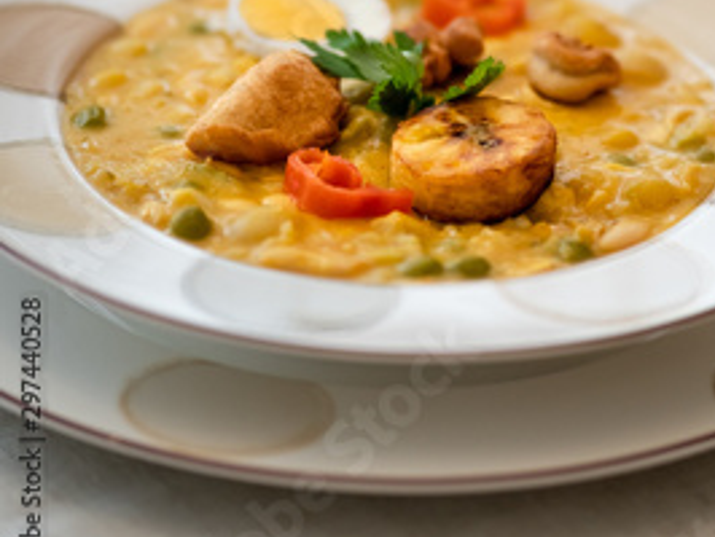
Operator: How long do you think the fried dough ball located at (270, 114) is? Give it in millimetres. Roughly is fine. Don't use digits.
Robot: Thirty-six millimetres
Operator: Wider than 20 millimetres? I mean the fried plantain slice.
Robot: Yep
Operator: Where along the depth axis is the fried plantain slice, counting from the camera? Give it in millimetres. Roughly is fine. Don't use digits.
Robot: Six hundred thirty-seven millimetres
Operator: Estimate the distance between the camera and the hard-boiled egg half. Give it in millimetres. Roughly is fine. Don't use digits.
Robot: Seven hundred seventeen millimetres
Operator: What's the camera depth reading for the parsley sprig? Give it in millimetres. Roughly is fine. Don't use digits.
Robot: Six hundred seventy-three millimetres
